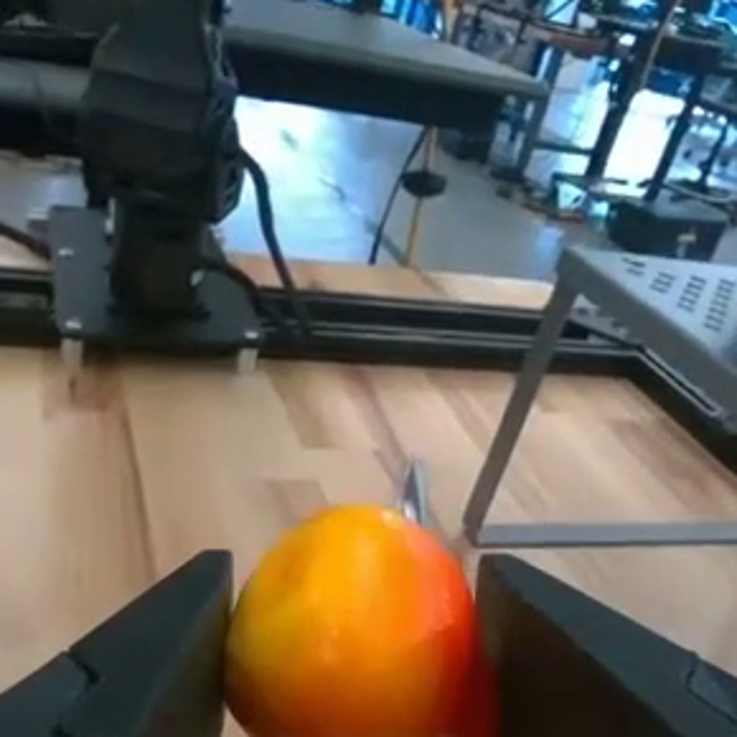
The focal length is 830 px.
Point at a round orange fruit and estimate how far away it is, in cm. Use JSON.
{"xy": [359, 677], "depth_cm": 8.0}
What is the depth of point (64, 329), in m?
0.467
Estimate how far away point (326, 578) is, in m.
0.082
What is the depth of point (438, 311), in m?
0.618
